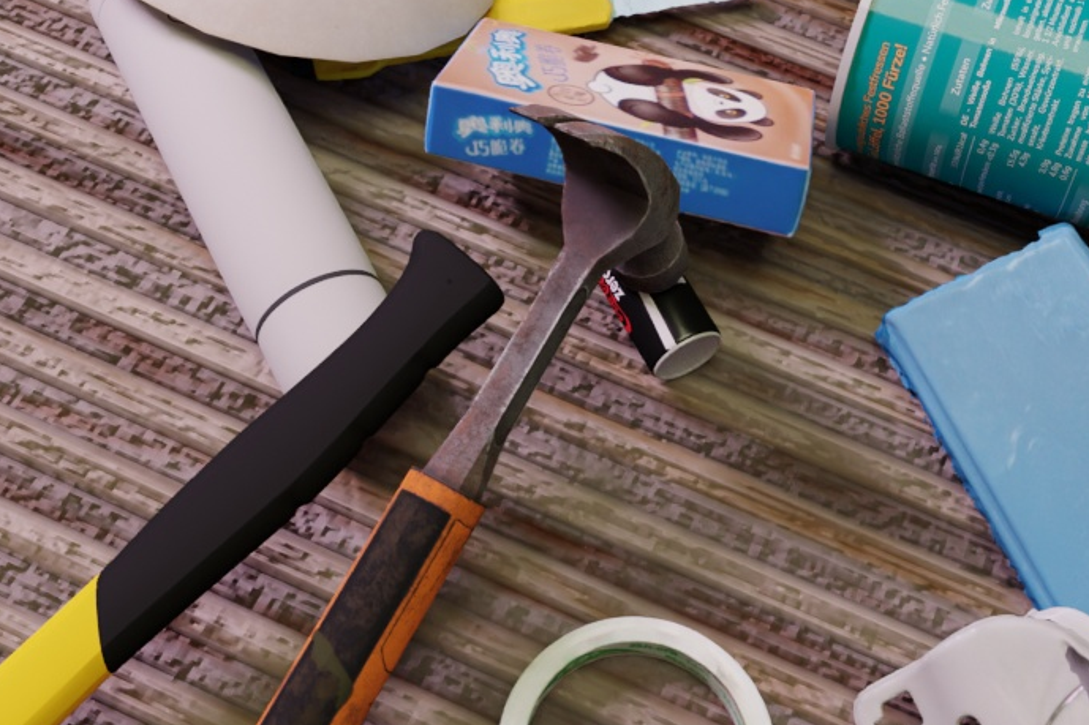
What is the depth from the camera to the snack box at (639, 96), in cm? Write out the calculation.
Edges: (435, 78), (810, 165)
Actual size parallel to the image plane ≈ 15.9 cm
Size in the image = √((810 − 435)² + (165 − 78)²) = 385 px
Focal length ≈ 1450 px
Distance = focal length × actual size / size in the image = 1450 × 15.9 / 385 = 59.9 cm
